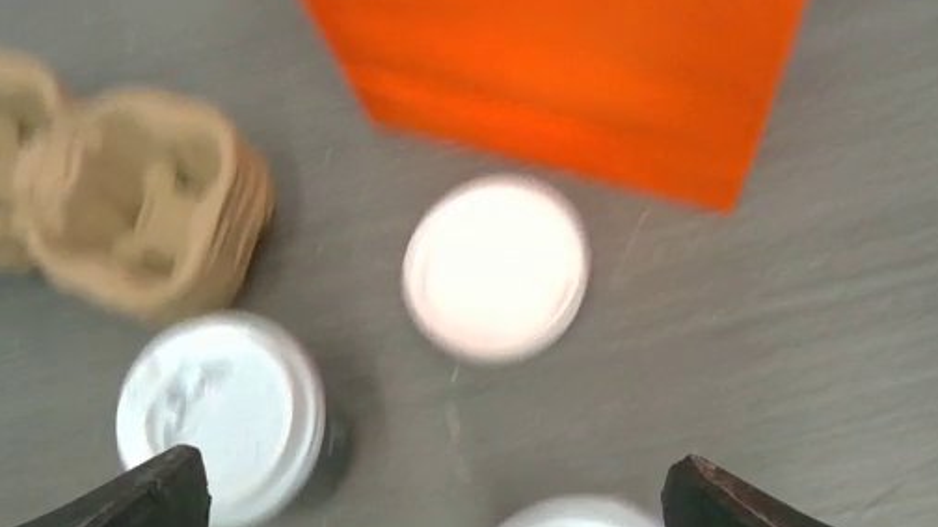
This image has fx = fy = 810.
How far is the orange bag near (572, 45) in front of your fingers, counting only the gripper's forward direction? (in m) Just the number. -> 0.232
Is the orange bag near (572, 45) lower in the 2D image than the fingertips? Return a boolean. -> false
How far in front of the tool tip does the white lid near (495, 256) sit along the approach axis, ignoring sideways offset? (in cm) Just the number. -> 22.3
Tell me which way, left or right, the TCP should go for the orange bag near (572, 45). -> right
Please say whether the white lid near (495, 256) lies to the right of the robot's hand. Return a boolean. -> true
